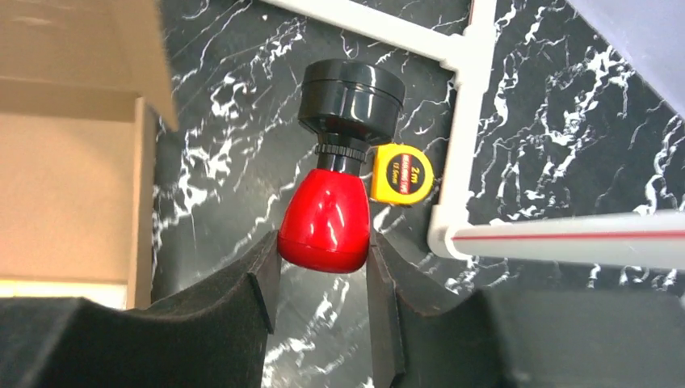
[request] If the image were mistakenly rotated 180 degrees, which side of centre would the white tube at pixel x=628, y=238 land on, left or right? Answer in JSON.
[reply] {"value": "left"}
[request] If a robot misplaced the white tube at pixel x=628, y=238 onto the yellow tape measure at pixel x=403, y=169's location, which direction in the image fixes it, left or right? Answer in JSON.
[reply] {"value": "right"}
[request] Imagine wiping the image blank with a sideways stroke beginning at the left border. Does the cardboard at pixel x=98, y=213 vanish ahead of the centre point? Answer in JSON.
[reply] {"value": "yes"}
